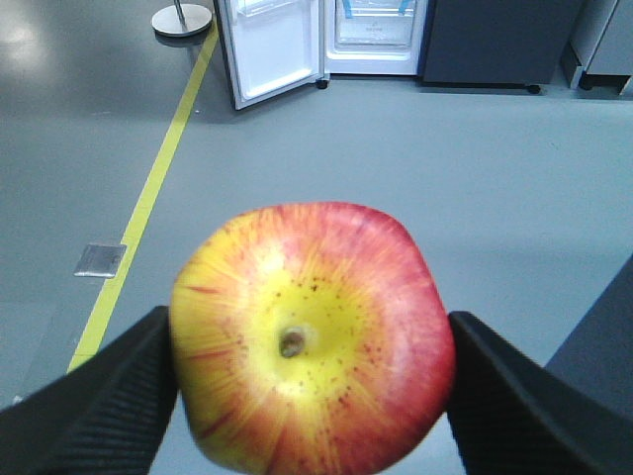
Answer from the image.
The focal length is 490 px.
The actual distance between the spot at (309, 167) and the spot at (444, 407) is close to 1.6 metres.
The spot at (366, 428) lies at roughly 0.1 metres from the camera.
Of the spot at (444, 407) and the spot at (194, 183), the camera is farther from the spot at (194, 183).
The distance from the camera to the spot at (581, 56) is 1.8 metres.
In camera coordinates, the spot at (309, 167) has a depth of 1.6 metres.
